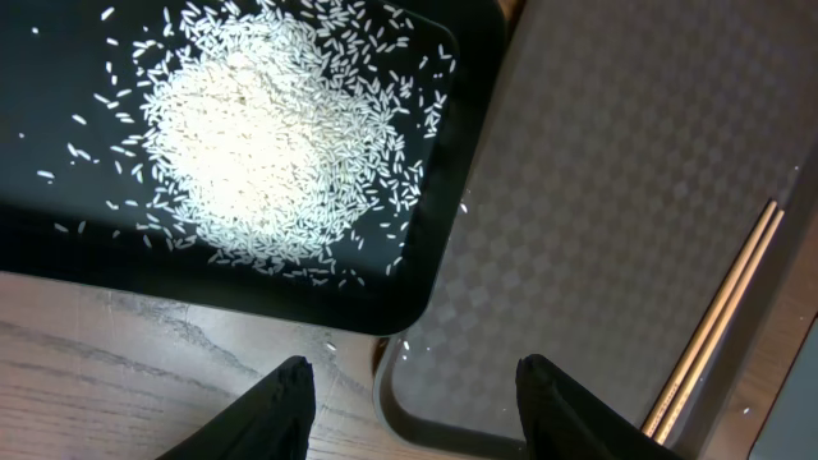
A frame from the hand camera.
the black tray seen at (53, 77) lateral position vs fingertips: left 0.17 m
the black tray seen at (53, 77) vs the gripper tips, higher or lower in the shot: higher
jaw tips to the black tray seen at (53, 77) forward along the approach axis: 0.13 m
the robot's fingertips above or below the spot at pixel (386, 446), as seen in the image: above
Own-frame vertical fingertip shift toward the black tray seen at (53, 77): up
